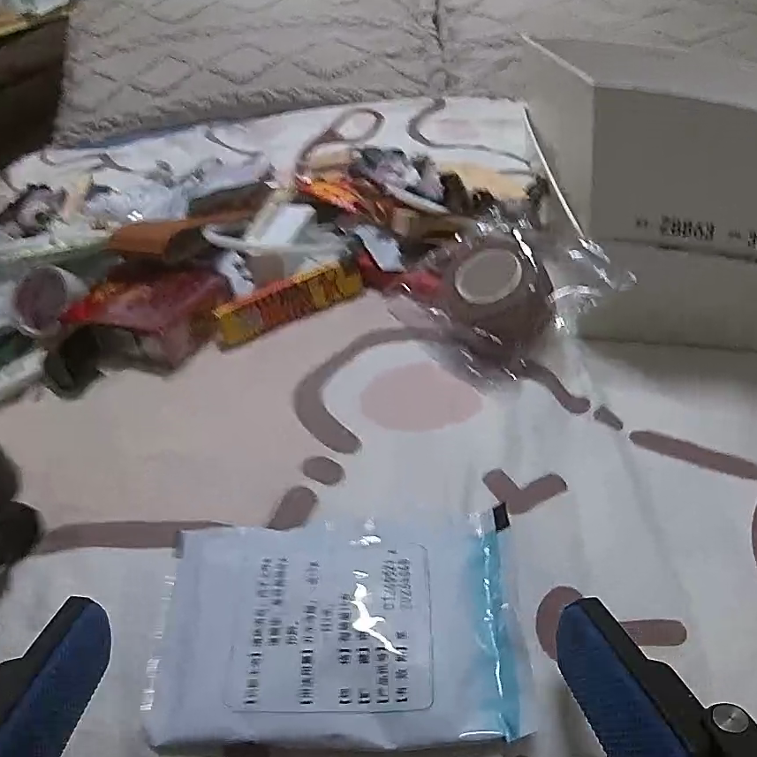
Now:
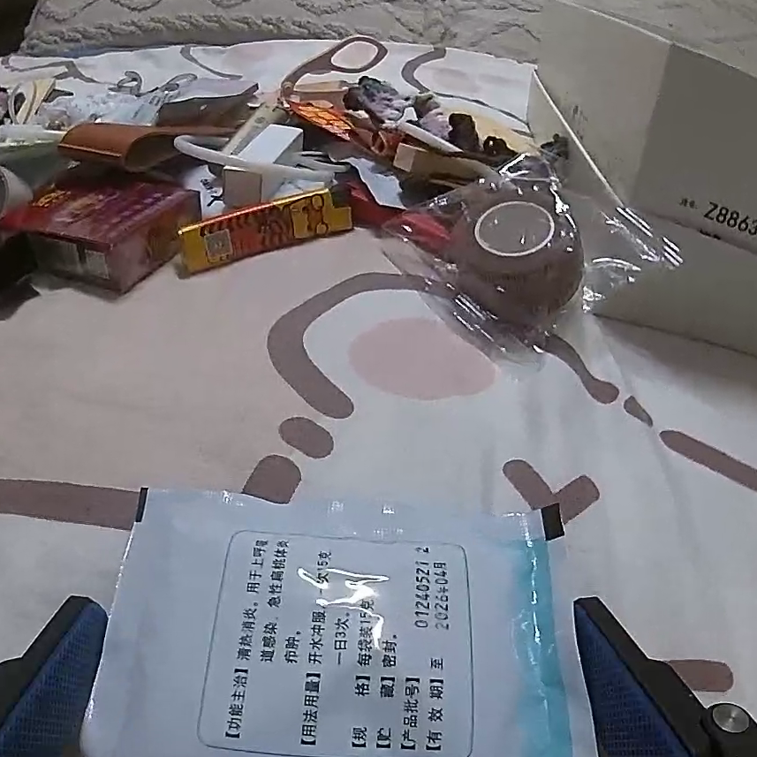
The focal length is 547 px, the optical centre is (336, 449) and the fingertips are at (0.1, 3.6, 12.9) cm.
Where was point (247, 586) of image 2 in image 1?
[257, 593]
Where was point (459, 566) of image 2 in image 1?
[420, 561]
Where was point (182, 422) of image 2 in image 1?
[226, 469]
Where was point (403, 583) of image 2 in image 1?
[374, 577]
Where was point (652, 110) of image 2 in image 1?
[591, 150]
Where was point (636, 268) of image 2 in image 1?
[597, 293]
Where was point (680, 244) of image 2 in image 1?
[634, 264]
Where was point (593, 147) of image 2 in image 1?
[563, 185]
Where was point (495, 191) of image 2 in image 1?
[473, 244]
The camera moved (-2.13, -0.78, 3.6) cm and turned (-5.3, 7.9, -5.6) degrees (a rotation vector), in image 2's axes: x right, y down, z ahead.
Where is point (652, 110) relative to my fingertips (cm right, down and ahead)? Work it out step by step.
Match in image 1: (591, 150)
Lens distortion: too large to triangulate
Estimated depth ≈ 13.6 cm
Right of the camera ≈ 10.7 cm
Down from the camera ≈ -11.5 cm
From the fingertips = (right, down, depth) - fingertips = (10.7, -11.5, 13.6) - (0.1, 3.6, 12.9) = (10.6, -15.1, 0.7) cm
Is that point where the fingertips would close? no
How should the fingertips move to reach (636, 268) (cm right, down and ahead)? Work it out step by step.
Match in image 1: (597, 293)
Lens distortion: too large to triangulate
Estimated depth ≈ 17.3 cm
Right of the camera ≈ 11.2 cm
Down from the camera ≈ -6.7 cm
From the fingertips = (right, down, depth) - fingertips = (11.2, -6.7, 17.3) - (0.1, 3.6, 12.9) = (11.1, -10.3, 4.4) cm
Is that point where the fingertips would close? no
